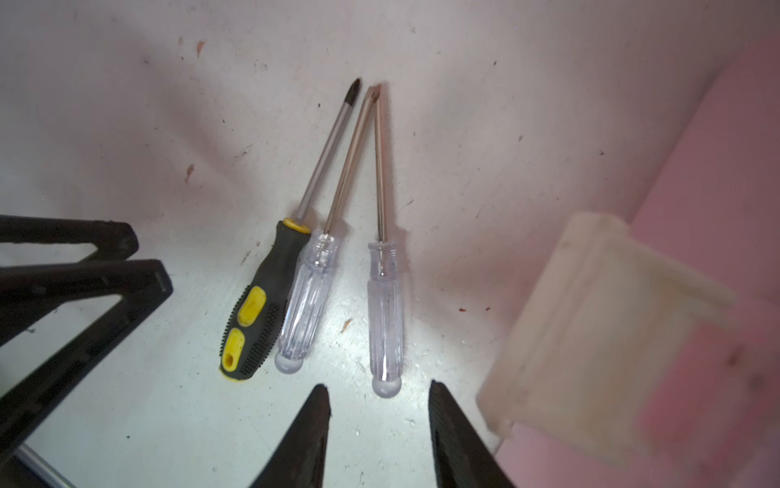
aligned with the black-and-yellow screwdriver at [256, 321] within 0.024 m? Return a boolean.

false

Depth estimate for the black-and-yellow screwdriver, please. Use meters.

0.136 m

